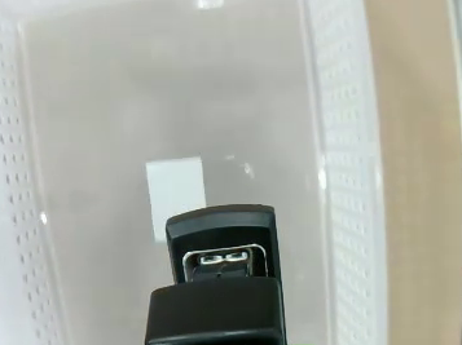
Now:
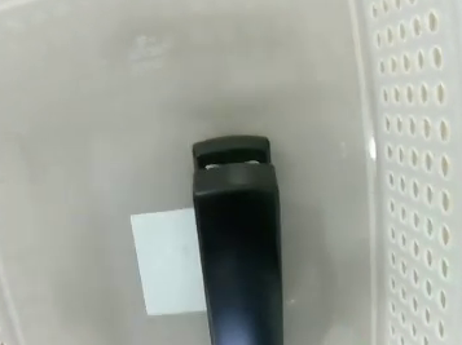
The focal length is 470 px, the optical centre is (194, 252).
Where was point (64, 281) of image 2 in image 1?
[92, 213]
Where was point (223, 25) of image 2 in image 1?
[214, 33]
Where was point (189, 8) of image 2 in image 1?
[191, 21]
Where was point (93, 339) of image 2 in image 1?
[112, 260]
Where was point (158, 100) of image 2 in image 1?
[168, 83]
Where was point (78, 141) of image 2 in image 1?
[110, 110]
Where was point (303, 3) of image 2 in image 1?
[268, 19]
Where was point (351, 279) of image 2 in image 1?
[305, 214]
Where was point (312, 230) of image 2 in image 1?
[275, 176]
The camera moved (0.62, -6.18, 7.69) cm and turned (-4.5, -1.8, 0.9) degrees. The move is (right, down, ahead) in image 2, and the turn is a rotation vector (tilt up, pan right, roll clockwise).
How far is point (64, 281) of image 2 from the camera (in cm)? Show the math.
In image 1: (92, 213)
Lens distortion: small
With the camera's turn undone = (92, 213) rotated by (4.5, 1.8, -0.9) degrees = (106, 177)
Disparity in y = 177 - 281 = -104 px
Pixels from centre = 177 - 252 = -75 px
Depth = (focal length · move down - pixels from centre · move ahead) / disparity = (470 · (-6.18) - (-75) · 7.69) / (-104) = (-2904.6 - (-576.75)) / (-104) = -2327.85 / (-104) = 22.4 cm
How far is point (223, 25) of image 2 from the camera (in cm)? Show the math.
In image 1: (214, 33)
Lens distortion: too large to triangulate
Depth by eye ≈ 18.3 cm
